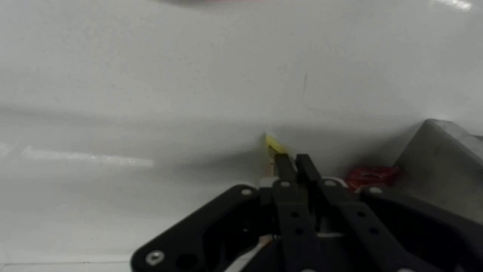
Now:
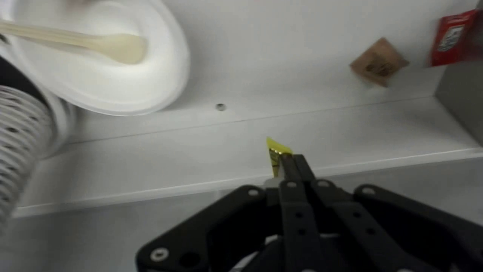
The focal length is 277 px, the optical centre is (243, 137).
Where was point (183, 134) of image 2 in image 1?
out of view
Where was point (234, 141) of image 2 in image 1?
out of view
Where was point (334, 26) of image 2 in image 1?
[173, 148]
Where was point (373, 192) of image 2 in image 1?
on the gripper
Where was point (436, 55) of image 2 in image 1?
hidden
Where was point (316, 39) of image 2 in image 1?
[138, 161]
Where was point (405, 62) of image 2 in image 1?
hidden
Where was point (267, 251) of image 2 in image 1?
on the gripper
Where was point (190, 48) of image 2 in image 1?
out of view
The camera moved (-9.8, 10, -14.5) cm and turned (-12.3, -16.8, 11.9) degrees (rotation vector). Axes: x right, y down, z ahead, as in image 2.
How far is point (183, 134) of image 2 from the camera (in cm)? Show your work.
In image 1: out of view, so can't triangulate
Depth: about 41.5 cm
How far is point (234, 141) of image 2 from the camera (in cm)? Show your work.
In image 1: out of view, so can't triangulate
Depth: about 40.3 cm
